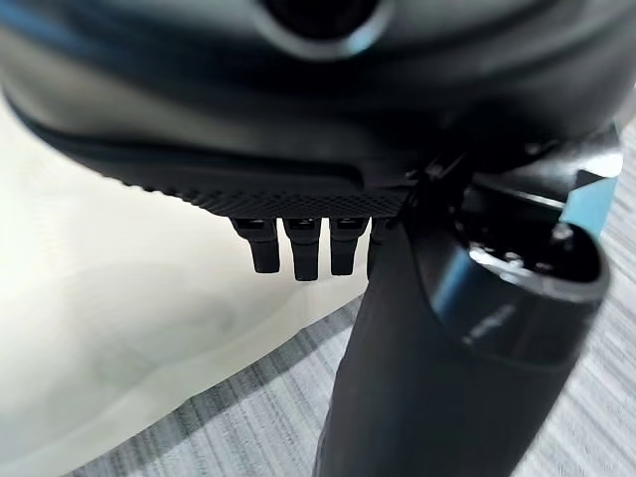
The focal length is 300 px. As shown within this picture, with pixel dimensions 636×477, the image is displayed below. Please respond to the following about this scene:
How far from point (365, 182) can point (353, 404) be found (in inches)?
2.40

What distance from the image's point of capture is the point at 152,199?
308 mm

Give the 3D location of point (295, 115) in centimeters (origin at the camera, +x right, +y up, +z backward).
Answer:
(-0.7, 2.4, -5.4)

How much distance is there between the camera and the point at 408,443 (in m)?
0.072

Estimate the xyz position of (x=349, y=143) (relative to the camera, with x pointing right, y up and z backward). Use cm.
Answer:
(0.3, 2.1, -6.0)

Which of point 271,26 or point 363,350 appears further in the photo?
point 363,350

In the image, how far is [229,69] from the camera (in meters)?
0.046

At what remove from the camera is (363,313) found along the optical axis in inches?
3.29

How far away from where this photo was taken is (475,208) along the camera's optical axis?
61mm

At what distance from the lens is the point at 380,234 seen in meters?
0.131

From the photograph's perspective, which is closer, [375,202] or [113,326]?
[375,202]

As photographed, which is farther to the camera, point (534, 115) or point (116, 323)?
point (116, 323)

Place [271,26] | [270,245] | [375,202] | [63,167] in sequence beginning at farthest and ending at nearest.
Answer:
[63,167], [270,245], [375,202], [271,26]

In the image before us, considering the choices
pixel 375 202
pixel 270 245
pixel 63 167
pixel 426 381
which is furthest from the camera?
pixel 63 167

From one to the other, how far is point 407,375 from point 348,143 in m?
0.052

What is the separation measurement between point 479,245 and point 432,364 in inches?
1.02

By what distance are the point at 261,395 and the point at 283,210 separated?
507mm

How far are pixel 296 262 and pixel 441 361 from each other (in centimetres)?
11.0

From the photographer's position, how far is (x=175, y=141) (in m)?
0.060

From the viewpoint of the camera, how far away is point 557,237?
6.0cm

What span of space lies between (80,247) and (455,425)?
13.09 inches

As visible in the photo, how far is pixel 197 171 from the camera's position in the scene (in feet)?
0.217

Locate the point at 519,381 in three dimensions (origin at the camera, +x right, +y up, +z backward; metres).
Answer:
(0.035, -0.025, -0.057)
